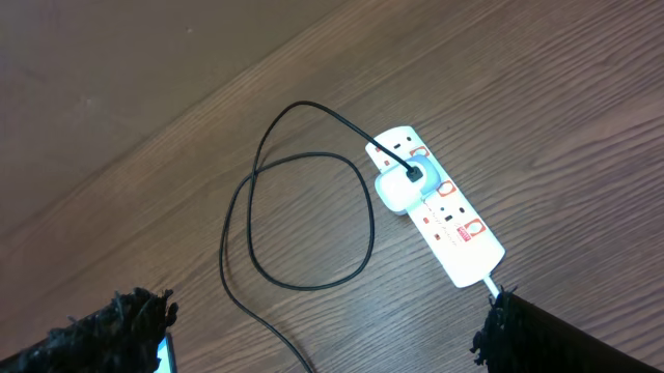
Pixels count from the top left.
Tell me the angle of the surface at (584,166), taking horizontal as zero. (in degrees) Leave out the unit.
0
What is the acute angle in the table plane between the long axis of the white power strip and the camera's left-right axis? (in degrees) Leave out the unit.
62
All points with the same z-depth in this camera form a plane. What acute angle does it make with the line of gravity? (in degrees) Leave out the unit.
65
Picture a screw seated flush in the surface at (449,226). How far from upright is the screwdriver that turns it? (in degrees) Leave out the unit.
3
